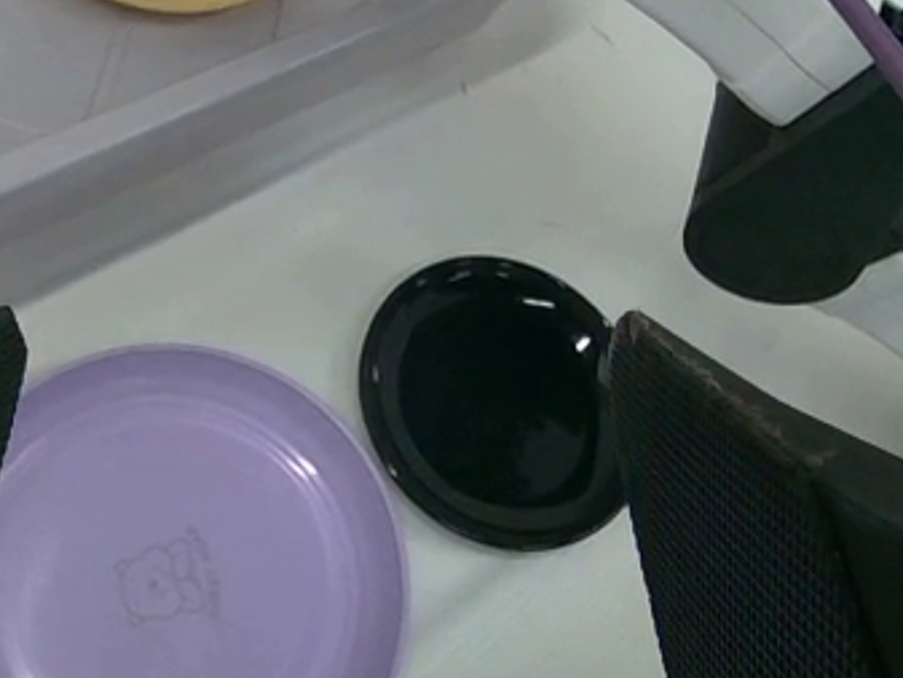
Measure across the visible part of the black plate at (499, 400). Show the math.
True size ~ 14.7 cm
Edges: (475, 255), (499, 548)
Size in the image = sqrt((499 - 475)**2 + (548 - 255)**2) = 294 px
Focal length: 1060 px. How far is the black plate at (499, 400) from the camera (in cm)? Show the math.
Depth = focal length * true size / size in the image = 1060 * 14.7 / 294 = 53.0 cm
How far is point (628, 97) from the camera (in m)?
0.658
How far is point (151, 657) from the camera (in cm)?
42.0
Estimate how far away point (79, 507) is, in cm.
44.0
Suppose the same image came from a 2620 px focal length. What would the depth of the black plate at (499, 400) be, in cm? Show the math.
Depth = focal length * true size / size in the image = 2620 * 14.7 / 294 = 131.0 cm
